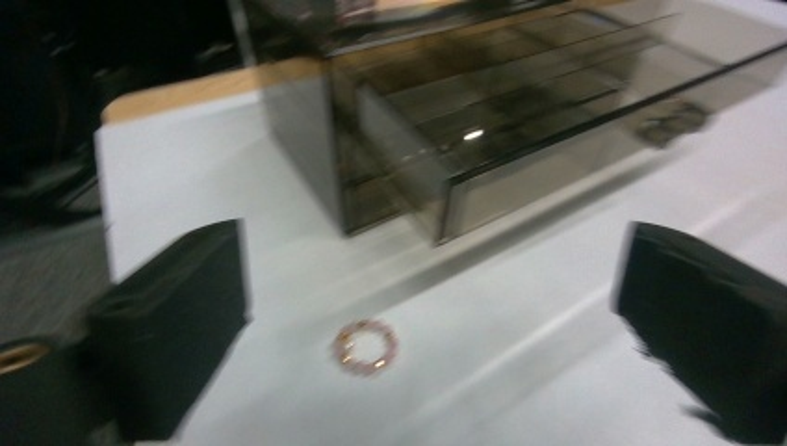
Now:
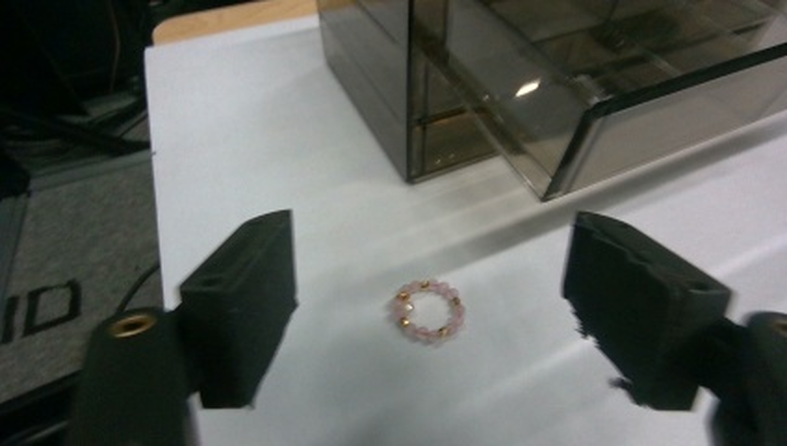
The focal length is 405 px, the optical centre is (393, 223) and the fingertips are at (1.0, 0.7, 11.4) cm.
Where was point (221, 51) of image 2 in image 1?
[172, 126]
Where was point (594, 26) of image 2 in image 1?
[481, 101]
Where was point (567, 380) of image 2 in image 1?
[489, 389]
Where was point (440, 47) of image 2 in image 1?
[357, 126]
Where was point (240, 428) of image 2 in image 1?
out of view
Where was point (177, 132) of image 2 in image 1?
[132, 204]
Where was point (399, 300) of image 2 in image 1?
[339, 340]
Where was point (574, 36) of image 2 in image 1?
[468, 107]
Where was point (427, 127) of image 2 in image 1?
[357, 188]
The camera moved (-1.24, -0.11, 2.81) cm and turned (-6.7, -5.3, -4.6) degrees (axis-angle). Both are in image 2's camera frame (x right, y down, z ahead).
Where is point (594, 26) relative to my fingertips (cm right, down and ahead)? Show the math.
Same point in image 1: (481, 101)
Lens distortion: small
Corrected for the turn = (481, 101) rotated by (6.7, 5.3, 4.6) degrees = (538, 53)
Shift in x = 538 - 594 = -56 px
Pixels from centre = 538 - 393 = 145 px
Depth = (focal length * move right - pixels from centre * move ahead) / shift = (405 * (-1.24) - 145 * 2.81) / (-56) = (-502.2 - 407.45) / (-56) = -909.65 / (-56) = 16.2 cm
Right of the camera = (x - centre x) * depth / focal length = (594 - 393) * 16.2 / 405 = 8.0 cm
Down from the camera = (y - centre y) * depth / focal length = (26 - 223) * 16.2 / 405 = -7.9 cm
From the fingertips = (right, down, depth) - fingertips = (8.0, -7.9, 16.2) - (1.0, 0.7, 11.4) = (7.0, -8.6, 4.8) cm
Between the fingers? no
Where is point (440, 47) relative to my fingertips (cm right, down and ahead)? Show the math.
Same point in image 1: (357, 126)
Lens distortion: small
Corrected for the turn = (357, 126) rotated by (6.7, 5.3, 4.6) degrees = (404, 73)
Shift in x = 404 - 440 = -36 px
Pixels from centre = 404 - 393 = 11 px
Depth = (focal length * move right - pixels from centre * move ahead) / shift = (405 * (-1.24) - 11 * 2.81) / (-36) = (-502.2 - 30.91) / (-36) = -533.11 / (-36) = 14.8 cm
Right of the camera = (x - centre x) * depth / focal length = (440 - 393) * 14.8 / 405 = 1.7 cm
Down from the camera = (y - centre y) * depth / focal length = (47 - 223) * 14.8 / 405 = -6.4 cm
From the fingertips = (right, down, depth) - fingertips = (1.7, -6.4, 14.8) - (1.0, 0.7, 11.4) = (0.7, -7.1, 3.4) cm
Between the fingers? no
